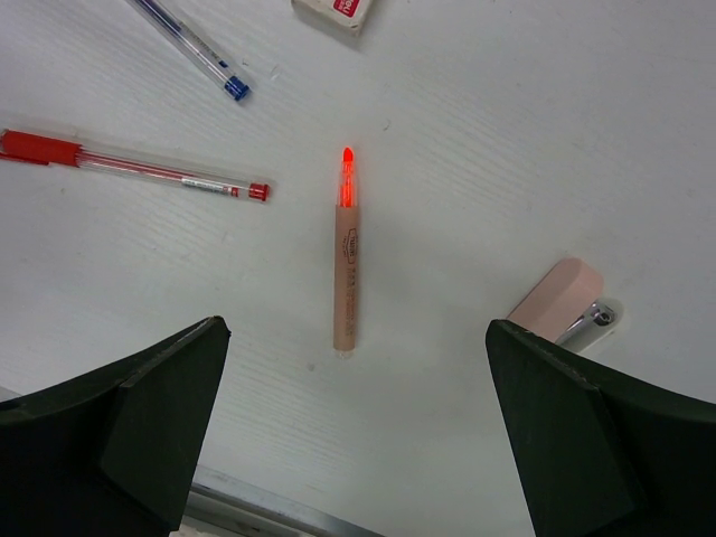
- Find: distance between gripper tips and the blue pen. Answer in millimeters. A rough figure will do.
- 142 millimetres
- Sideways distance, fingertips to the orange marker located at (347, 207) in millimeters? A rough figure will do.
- Left 4 millimetres
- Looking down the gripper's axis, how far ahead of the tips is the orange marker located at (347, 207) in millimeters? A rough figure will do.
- 73 millimetres
